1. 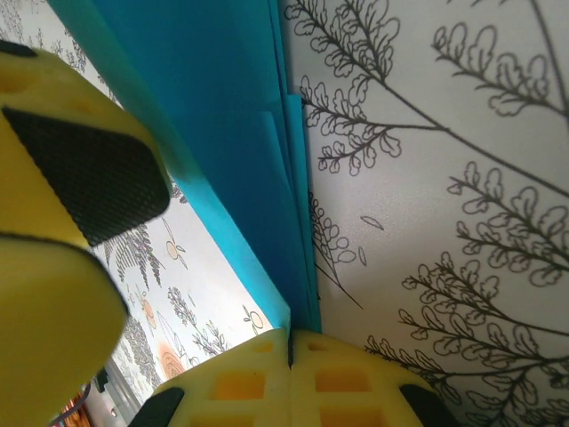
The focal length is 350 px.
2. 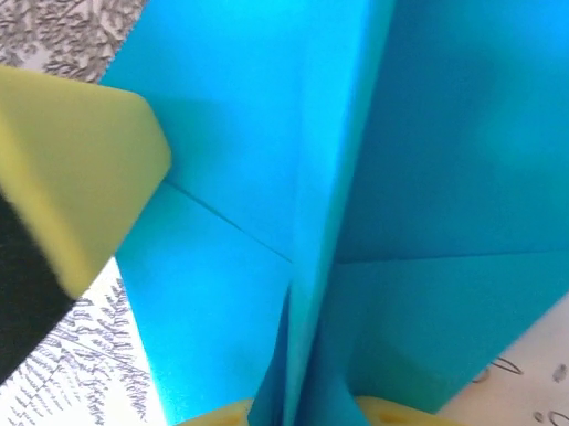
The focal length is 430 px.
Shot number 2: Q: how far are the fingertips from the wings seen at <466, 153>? 6.2 cm.
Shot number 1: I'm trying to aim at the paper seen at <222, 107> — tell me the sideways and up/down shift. Left by 1.4 cm / up by 6.1 cm.
